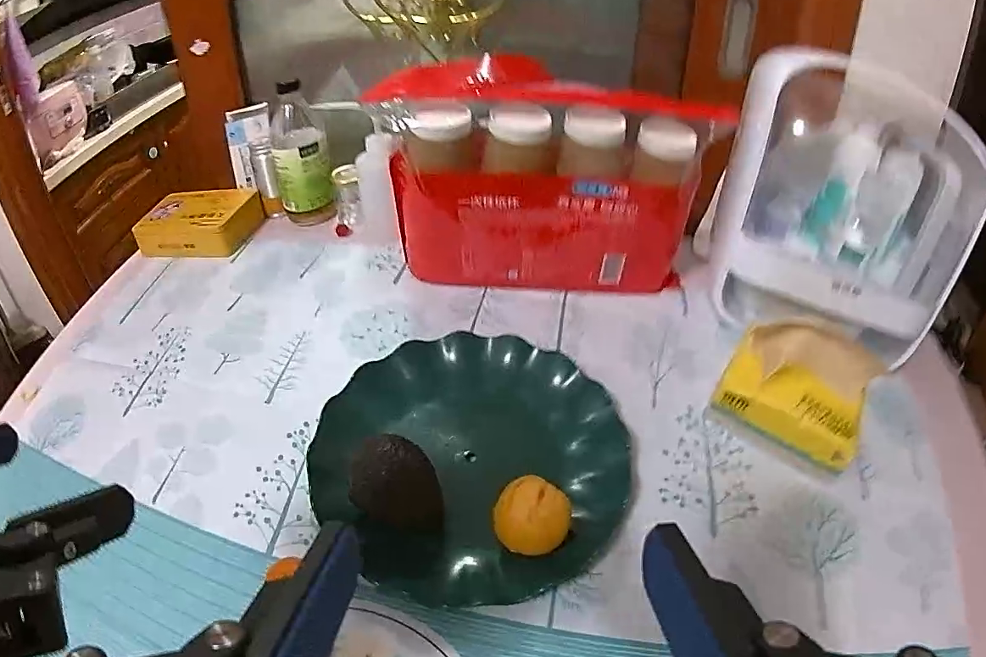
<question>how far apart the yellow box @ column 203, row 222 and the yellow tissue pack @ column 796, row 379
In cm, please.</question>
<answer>68.7 cm</answer>
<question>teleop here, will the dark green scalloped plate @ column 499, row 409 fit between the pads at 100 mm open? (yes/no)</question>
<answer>No</answer>
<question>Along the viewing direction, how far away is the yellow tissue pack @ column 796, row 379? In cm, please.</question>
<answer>37.5 cm</answer>
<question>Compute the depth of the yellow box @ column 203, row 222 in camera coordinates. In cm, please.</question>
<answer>56.4 cm</answer>
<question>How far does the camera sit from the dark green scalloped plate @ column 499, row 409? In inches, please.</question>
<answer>16.8 in</answer>
